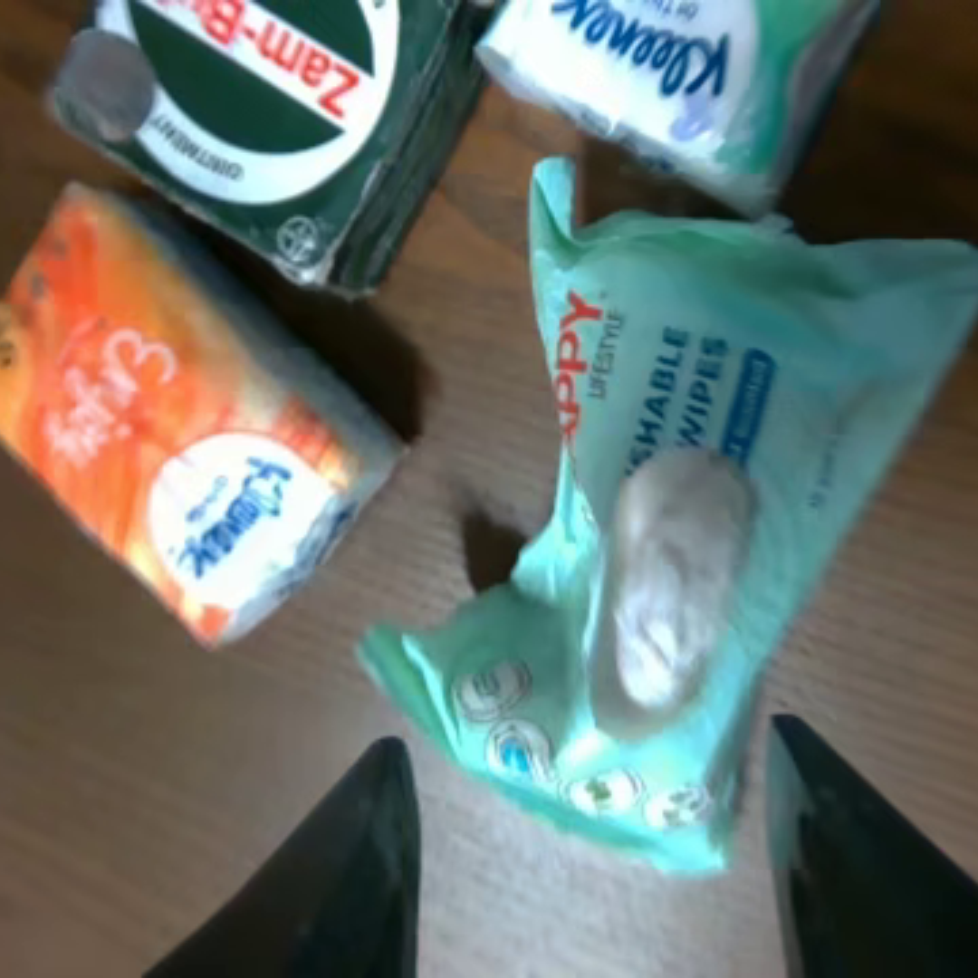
How far to the left or right of where the gripper is pointing is the packet at (x=753, y=349)?

27 millimeters to the right, approximately.

What two moves in the plane perpendicular to the gripper's axis would put the TCP in line with the package at (x=186, y=425)?

Needs 66 millimeters to the left and 18 millimeters up to point at the package at (x=186, y=425).

Tell me the distance from the viewpoint to the packet at (x=753, y=349).

I'd say 129 millimeters.

If we only count the gripper's forward direction, how far is the package at (x=186, y=425) from the fingertips?

It's 69 millimeters.

To aim at the packet at (x=753, y=349), must I shift up or down in what my camera sees?

The gripper should go up.

